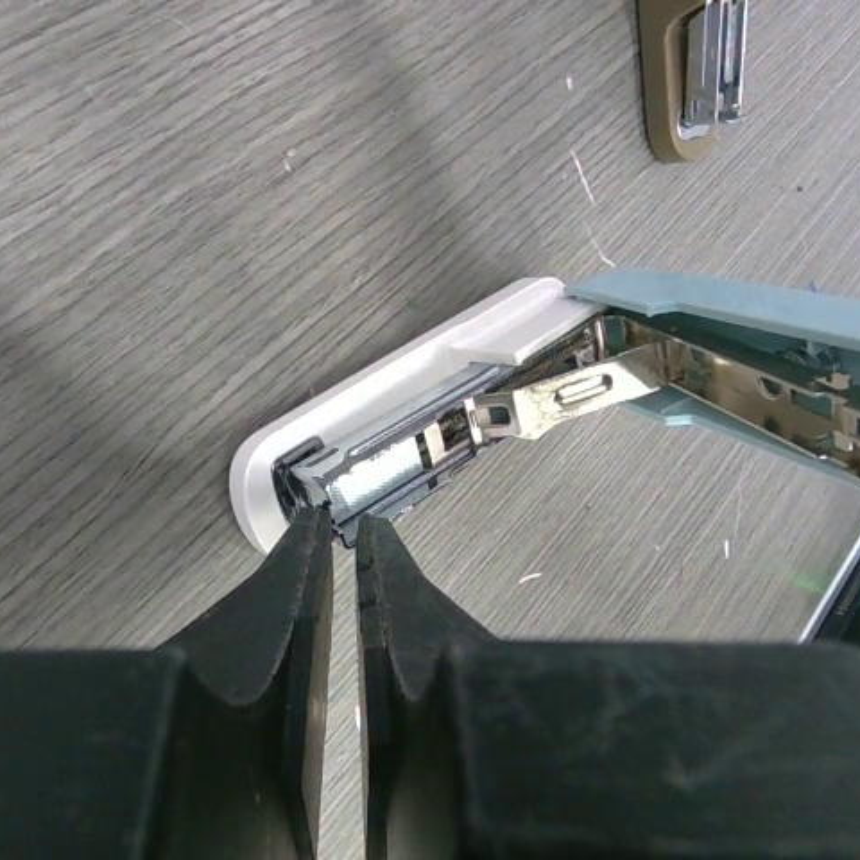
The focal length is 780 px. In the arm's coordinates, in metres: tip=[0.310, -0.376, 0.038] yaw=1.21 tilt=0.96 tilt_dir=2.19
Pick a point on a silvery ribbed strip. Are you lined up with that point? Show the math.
Silvery ribbed strip: pixel (395, 470)
Spot straight below the gripper: (278, 508)
Error right in the image ≈ 0.013 m
Error up in the image ≈ 0.010 m
Image right, in the arm's axes = (cos(yaw), sin(yaw)) = (cos(1.21), sin(1.21)) = (0.353, 0.936)
Image up, in the arm's axes = (-sin(yaw), cos(yaw)) = (-0.936, 0.353)
Move = error right · image right + error up · image up = 0.013 · (0.353, 0.936) + 0.010 · (-0.936, 0.353) = (-0.005, 0.016) m
New position = tip + move = (0.310, -0.376) + (-0.005, 0.016) = (0.305, -0.360) m
Distance to move = √((-0.005)² + 0.016²) = 0.017 m
Lined up (within 0.02 m)? 0.017 < 0.02, so yes
